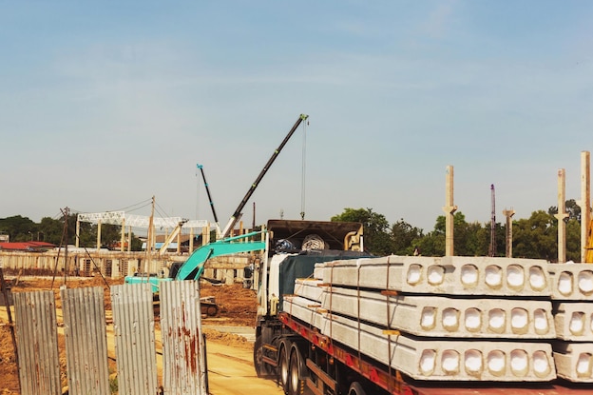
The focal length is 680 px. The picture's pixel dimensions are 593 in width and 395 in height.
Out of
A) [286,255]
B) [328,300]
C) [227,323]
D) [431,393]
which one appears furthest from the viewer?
[227,323]

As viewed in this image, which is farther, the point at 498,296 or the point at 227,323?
the point at 227,323

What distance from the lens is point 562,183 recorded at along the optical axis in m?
18.2

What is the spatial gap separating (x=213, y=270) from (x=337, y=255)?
5098cm

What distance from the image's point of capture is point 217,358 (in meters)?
20.2

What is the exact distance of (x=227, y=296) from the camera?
1964 inches

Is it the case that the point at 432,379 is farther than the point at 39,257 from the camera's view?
No

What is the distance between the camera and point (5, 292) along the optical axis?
12.6m

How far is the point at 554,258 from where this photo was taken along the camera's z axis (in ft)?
216

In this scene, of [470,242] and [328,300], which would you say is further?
[470,242]

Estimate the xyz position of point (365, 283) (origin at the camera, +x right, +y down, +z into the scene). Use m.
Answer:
(0.87, 1.08, 8.64)

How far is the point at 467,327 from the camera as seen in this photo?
683 centimetres

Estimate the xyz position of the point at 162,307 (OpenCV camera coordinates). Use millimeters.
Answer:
(-2440, 2001, 12367)

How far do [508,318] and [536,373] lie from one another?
2.05 feet

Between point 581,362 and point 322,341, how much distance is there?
4.84 metres

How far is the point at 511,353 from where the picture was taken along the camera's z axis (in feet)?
22.7

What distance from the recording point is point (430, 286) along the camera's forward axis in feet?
22.8

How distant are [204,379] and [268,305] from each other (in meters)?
4.85

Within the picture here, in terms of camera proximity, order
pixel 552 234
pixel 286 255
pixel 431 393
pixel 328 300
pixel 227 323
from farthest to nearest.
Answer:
pixel 552 234 > pixel 227 323 > pixel 286 255 > pixel 328 300 > pixel 431 393

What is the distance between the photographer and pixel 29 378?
1164 cm

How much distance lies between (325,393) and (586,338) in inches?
223

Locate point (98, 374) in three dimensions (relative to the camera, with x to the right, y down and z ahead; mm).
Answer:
(-3402, 3035, 11703)

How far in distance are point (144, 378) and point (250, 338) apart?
15.4m
